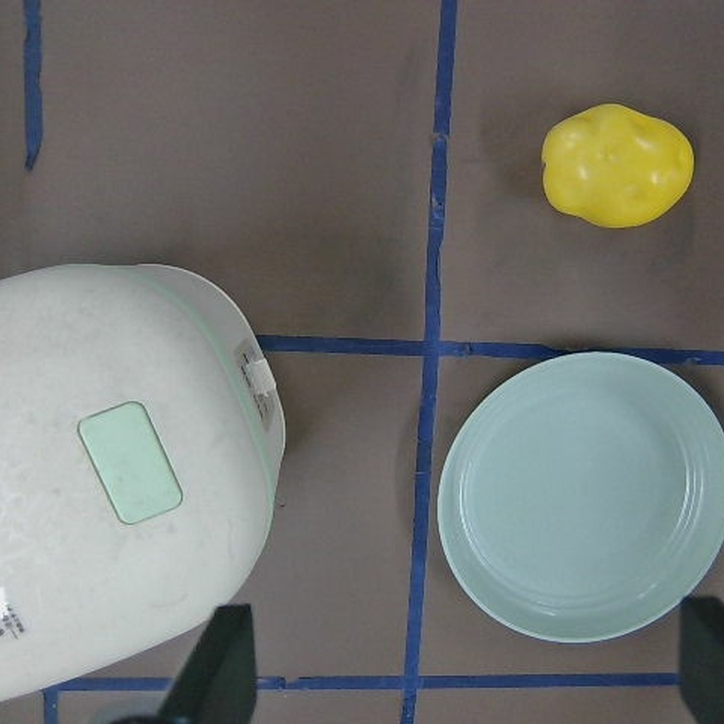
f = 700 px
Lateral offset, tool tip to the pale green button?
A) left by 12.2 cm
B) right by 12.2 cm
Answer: A
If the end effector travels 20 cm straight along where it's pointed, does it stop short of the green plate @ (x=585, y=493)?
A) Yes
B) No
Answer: A
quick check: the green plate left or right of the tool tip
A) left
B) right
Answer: B
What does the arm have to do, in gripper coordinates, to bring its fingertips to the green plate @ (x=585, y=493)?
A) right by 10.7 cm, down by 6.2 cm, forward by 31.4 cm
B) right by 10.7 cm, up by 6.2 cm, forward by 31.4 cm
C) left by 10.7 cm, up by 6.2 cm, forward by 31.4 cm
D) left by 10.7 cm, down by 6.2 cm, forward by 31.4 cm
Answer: A
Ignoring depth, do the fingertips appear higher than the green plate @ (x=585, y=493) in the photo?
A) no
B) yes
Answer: A
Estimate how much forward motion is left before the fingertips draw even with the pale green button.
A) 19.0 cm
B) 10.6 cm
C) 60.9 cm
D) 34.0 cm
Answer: B
